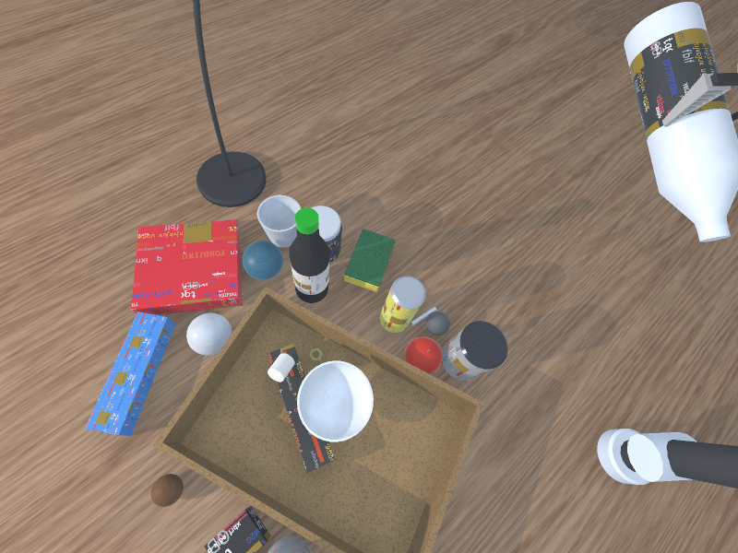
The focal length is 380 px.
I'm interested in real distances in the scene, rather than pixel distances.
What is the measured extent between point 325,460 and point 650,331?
2.139ft

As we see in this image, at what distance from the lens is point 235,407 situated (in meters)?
0.59

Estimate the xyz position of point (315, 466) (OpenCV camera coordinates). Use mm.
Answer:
(-76, 269, 538)

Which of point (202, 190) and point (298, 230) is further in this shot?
point (202, 190)

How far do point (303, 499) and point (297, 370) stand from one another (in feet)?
0.60

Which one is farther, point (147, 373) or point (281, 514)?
point (147, 373)

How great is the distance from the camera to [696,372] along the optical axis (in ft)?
2.32

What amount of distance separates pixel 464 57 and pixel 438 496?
1025 mm

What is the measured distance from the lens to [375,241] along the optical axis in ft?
2.34

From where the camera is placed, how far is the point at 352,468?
57.7 cm

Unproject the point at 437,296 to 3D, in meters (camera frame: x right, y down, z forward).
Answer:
(0.129, 0.037, 0.716)

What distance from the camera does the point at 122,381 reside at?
1.841 feet

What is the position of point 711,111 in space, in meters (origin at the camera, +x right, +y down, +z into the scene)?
(0.426, -0.206, 0.474)

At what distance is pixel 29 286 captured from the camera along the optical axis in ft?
2.11

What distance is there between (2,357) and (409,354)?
635 millimetres

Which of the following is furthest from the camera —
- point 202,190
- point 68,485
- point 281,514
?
point 202,190

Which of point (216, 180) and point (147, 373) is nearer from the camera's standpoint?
point (147, 373)

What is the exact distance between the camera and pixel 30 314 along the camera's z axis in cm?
62.3

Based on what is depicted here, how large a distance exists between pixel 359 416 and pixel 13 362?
542 mm

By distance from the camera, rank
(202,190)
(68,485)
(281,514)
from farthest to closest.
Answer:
(202,190) → (68,485) → (281,514)

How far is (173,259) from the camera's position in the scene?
650mm

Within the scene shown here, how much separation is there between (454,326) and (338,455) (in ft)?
0.97

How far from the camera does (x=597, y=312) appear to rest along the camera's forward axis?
2.419 feet
